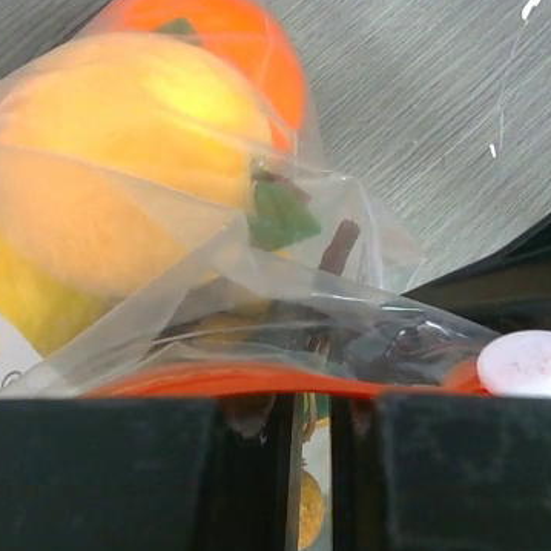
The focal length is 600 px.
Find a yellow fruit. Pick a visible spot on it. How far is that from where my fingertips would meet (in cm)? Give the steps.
Where the fingertips would meet: at (311, 298), depth ≈ 14.9 cm
Yellow fruit: at (117, 146), depth ≈ 16.4 cm
Ahead = object depth - fingertip depth = 16.4 - 14.9 = 1.5 cm
Right of the fingertips ≈ -5.3 cm
Down from the fingertips ≈ -4.0 cm
Total distance = √(ahead² + right² + down²) = √(1.5² + (-5.3)² + (-4.0)²) = 6.8 cm
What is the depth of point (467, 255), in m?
0.36
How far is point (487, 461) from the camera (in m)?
0.03
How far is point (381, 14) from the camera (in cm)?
31.3
